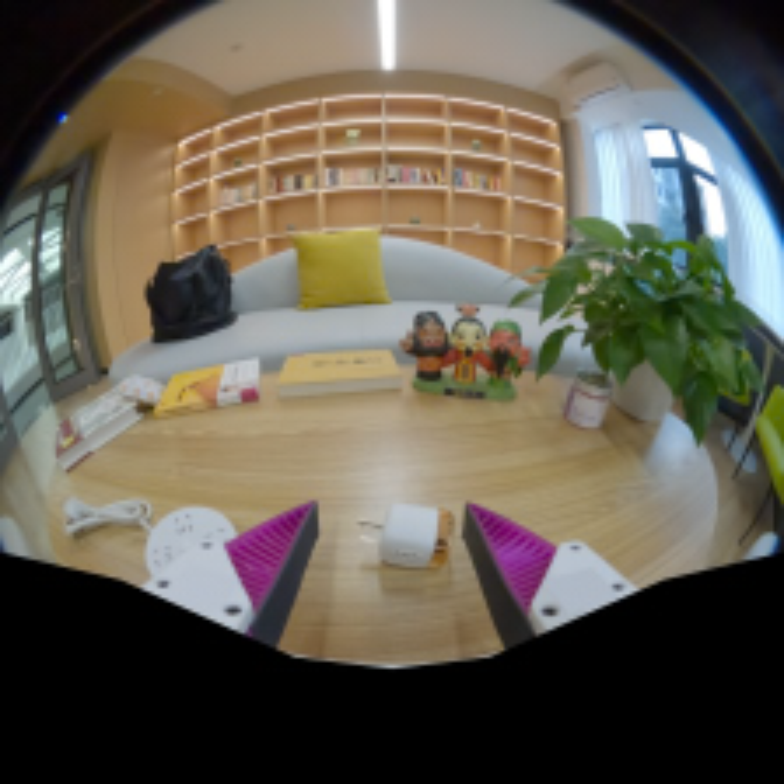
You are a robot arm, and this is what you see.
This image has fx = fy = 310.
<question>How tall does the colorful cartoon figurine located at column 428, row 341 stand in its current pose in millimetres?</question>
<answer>The colorful cartoon figurine located at column 428, row 341 rises 115 millimeters from the table.</answer>
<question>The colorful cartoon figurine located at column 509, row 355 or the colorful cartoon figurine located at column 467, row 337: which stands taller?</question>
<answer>Of the colorful cartoon figurine located at column 509, row 355 and the colorful cartoon figurine located at column 467, row 337, the colorful cartoon figurine located at column 467, row 337 is taller.</answer>
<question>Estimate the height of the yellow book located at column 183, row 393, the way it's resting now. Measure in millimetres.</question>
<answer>The yellow book located at column 183, row 393 stands 22 millimeters high.</answer>
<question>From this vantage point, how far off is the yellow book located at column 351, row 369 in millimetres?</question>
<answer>The z-distance from the camera to the yellow book located at column 351, row 369 is 517 millimeters.</answer>
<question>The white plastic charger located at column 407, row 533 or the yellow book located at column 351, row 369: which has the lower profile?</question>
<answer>The one that's less tall is the yellow book.</answer>
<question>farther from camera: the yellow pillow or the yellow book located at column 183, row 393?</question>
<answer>Measured from the camera, the farther of the yellow pillow and the yellow book located at column 183, row 393 is the yellow pillow.</answer>
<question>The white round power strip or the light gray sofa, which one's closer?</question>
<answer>Looking at the light gray sofa and the white round power strip, what sits nearer the lens is the white round power strip.</answer>
